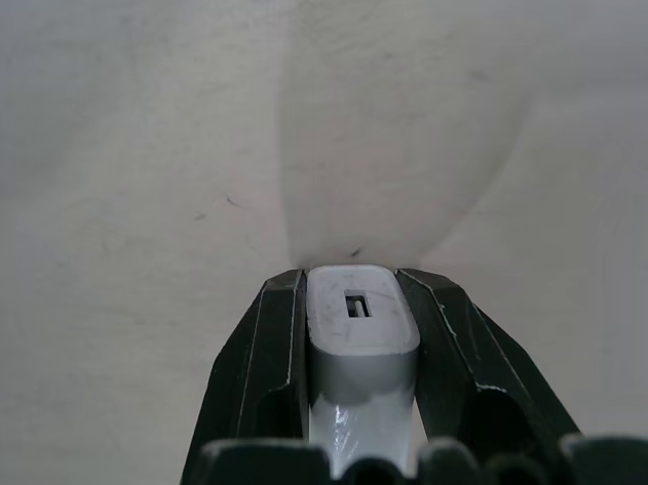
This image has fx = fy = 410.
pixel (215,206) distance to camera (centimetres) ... 9.9
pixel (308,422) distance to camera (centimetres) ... 7.5
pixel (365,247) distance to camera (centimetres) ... 10.3
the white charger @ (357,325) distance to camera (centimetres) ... 8.1
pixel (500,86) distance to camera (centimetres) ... 8.6
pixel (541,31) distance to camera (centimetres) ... 8.1
